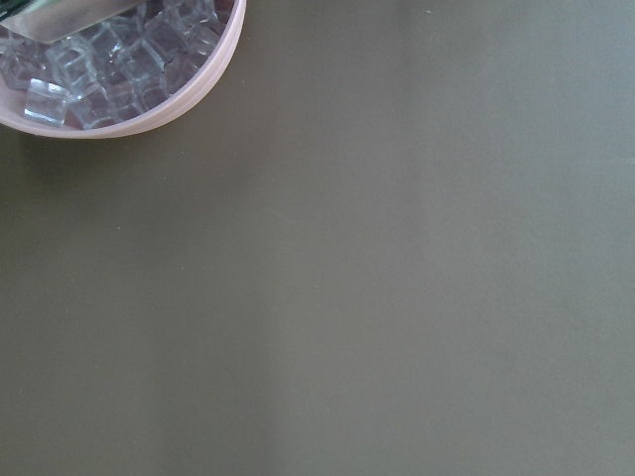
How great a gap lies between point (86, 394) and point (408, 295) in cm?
25.8

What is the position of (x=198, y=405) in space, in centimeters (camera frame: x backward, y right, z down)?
(-35.0, -9.1, 12.9)

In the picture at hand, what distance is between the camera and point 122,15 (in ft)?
0.936

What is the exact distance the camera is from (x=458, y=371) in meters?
0.343

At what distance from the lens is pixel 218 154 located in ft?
1.147

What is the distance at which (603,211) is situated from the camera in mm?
339

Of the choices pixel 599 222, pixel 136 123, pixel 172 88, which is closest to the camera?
pixel 136 123

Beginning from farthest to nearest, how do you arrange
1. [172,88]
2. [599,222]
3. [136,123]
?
[599,222] → [172,88] → [136,123]

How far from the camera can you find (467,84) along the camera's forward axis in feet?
1.125

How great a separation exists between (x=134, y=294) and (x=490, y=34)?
0.333 m

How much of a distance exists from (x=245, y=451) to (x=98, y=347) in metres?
0.138

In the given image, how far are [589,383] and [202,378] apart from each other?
29.0 centimetres

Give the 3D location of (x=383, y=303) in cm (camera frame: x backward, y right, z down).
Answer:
(-34.5, 4.9, 5.1)

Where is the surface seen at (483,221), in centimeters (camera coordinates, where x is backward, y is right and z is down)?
(-34.2, 12.3, -1.1)

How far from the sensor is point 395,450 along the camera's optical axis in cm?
34.5

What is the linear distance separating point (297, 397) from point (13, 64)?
0.301 m

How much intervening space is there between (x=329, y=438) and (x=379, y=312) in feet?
0.336

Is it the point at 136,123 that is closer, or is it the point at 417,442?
the point at 136,123

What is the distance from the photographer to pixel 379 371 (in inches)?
13.59

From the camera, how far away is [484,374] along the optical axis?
34.2cm

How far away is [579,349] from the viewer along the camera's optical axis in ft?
1.115

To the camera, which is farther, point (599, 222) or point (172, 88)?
point (599, 222)
